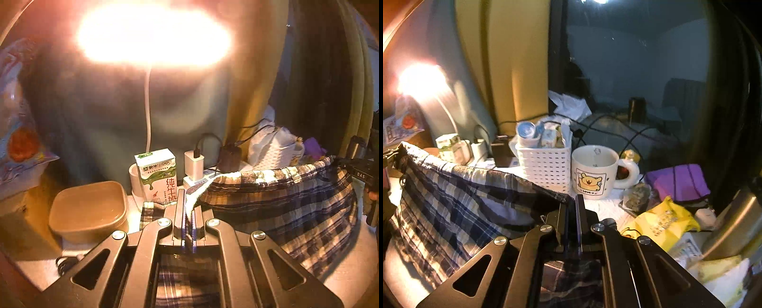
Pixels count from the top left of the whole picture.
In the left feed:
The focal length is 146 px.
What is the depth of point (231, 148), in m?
0.328
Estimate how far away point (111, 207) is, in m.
0.215
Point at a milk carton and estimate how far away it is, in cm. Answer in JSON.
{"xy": [158, 172], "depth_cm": 24.4}
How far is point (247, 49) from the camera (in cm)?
22.4
